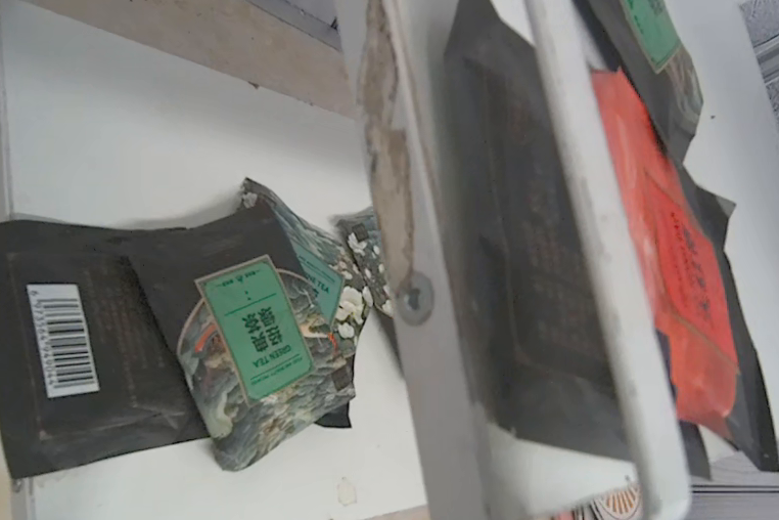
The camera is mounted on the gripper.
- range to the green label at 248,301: 27 centimeters
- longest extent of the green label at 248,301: 5 centimeters
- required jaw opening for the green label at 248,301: 3 centimeters
